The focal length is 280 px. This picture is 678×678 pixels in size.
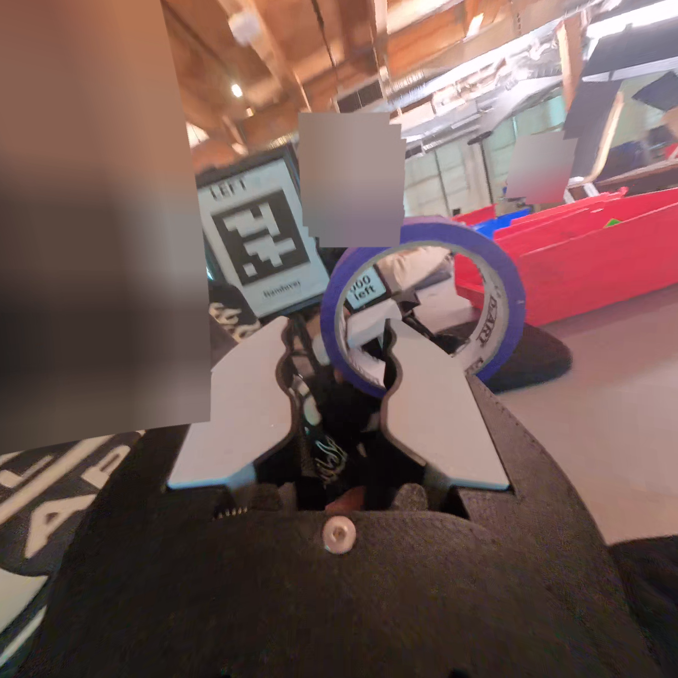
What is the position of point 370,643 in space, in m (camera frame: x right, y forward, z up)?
(0.004, 0.039, -0.042)

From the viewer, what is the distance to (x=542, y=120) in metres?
4.99

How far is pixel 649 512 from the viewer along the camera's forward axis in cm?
15.2

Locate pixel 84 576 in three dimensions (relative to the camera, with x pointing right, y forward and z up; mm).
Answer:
(-43, 48, -40)

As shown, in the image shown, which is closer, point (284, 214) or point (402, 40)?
point (284, 214)

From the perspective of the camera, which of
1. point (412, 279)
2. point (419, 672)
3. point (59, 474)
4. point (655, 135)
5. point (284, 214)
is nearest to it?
point (419, 672)

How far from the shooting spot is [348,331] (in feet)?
0.52

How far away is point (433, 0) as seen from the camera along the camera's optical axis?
3.47m

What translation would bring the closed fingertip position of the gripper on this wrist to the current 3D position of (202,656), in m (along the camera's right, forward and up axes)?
(-0.018, -0.107, -0.050)

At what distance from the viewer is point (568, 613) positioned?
42mm

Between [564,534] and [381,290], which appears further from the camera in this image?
[381,290]

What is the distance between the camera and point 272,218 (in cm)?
57.1

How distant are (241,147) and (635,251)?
5693 mm

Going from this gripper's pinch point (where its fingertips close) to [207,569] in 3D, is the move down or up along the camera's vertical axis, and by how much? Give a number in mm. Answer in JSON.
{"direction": "down", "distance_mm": 45}

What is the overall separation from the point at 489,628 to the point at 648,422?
25.5 cm

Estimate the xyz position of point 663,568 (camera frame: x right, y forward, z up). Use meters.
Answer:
(0.134, 0.118, -0.095)

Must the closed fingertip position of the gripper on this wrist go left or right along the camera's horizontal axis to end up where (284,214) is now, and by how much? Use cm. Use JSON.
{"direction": "left", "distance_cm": 10.9}

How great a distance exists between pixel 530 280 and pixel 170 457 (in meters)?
0.42

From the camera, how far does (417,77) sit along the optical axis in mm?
3738

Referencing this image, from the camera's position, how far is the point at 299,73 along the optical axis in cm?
393.7

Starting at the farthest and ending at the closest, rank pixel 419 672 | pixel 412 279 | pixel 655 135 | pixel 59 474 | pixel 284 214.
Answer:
pixel 655 135 > pixel 412 279 > pixel 284 214 > pixel 59 474 > pixel 419 672

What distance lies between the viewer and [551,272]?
0.35m

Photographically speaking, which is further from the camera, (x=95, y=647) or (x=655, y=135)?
(x=655, y=135)

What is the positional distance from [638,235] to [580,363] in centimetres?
18.9

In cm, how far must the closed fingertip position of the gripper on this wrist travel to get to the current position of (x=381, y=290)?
15.3

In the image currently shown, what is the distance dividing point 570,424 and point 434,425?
0.22 m
